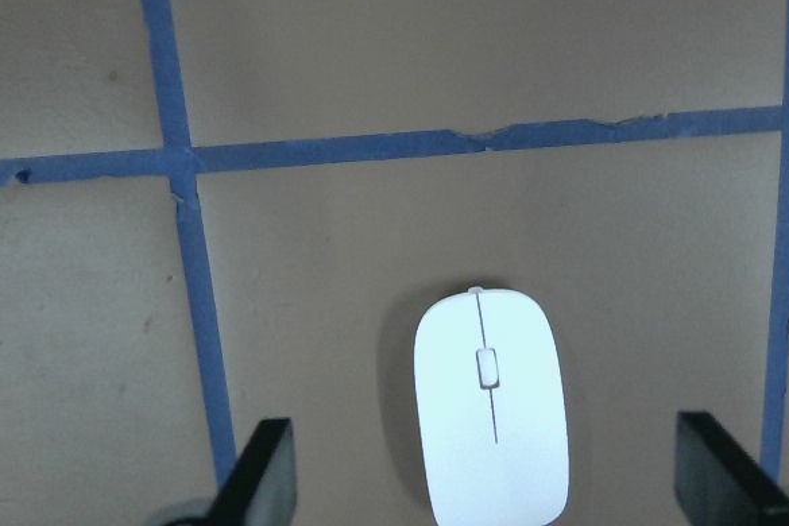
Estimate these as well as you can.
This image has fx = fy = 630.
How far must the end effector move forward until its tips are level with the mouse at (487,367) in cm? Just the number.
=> 7.8
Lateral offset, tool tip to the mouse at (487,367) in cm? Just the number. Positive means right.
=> 0.8
